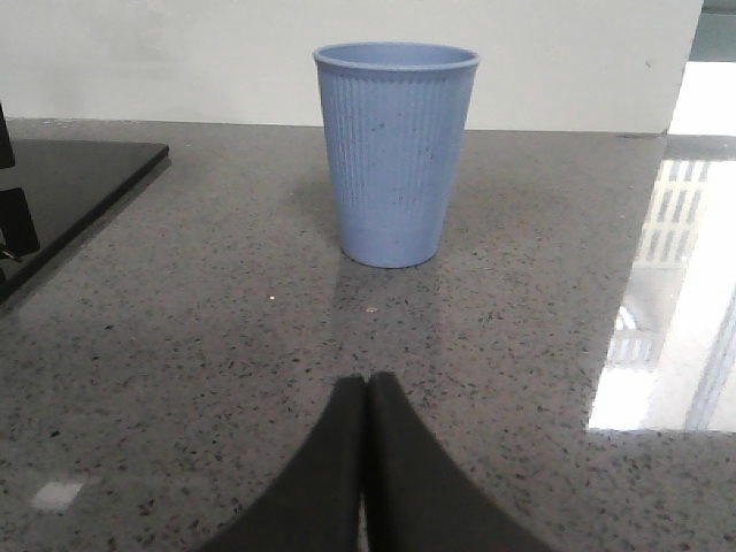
Q: Where in the image can you see the pale blue ribbed cup?
A: (393,151)
Q: In this picture, how far from the camera is the surface at (572,328)?
A: I'd estimate 26.2 centimeters.
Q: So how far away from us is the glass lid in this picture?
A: I can't spot any glass lid.
